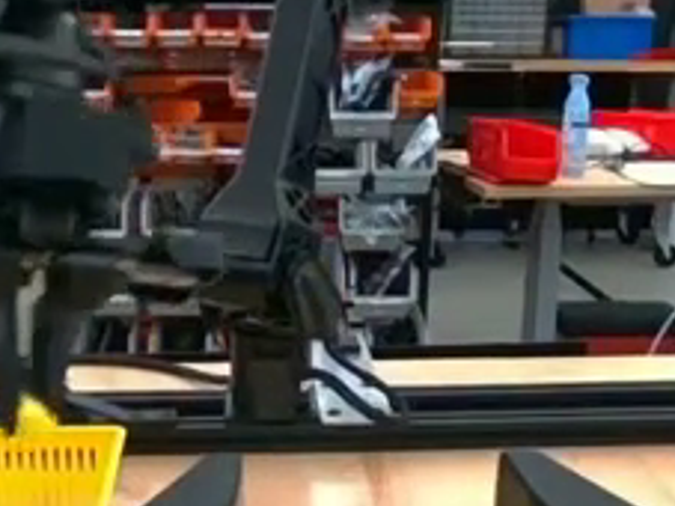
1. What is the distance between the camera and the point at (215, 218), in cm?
63.3 cm or so.
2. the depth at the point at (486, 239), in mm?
Roughly 4799 mm.
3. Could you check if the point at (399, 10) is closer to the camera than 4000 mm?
yes
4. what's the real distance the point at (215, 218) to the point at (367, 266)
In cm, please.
That's roughly 181.7 cm.
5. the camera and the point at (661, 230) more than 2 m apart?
yes
